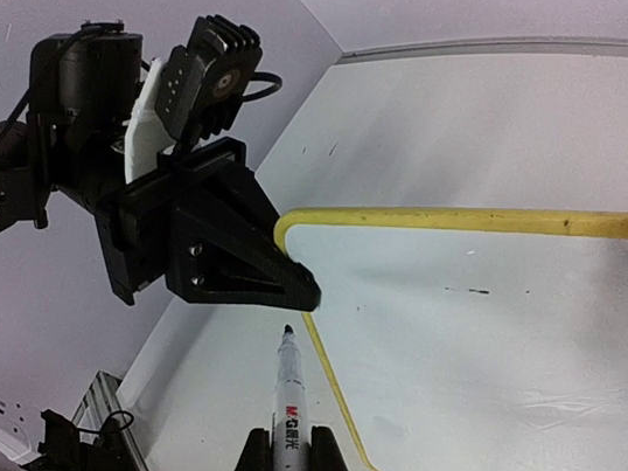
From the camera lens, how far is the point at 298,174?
23.06 inches

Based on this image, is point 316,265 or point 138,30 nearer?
point 316,265

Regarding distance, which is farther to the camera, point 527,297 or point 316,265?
point 316,265

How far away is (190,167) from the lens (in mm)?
208

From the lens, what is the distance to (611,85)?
32.5 cm

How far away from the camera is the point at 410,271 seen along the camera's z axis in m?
0.143

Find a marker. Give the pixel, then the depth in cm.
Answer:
(291, 402), 10.1 cm

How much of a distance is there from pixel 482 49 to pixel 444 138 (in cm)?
17.8

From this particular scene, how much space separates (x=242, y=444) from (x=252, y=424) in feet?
0.085

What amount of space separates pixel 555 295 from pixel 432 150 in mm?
360

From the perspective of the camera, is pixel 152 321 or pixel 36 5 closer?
pixel 36 5

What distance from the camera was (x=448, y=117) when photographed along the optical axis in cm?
45.5

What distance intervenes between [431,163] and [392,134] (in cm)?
8.7

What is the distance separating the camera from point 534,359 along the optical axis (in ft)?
0.414

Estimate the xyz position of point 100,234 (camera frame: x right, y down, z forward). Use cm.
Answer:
(-10.4, -0.1, 17.7)

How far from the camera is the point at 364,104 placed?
1.896 feet

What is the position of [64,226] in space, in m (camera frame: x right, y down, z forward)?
(-0.370, -0.015, 0.519)

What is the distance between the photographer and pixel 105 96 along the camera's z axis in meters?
0.204
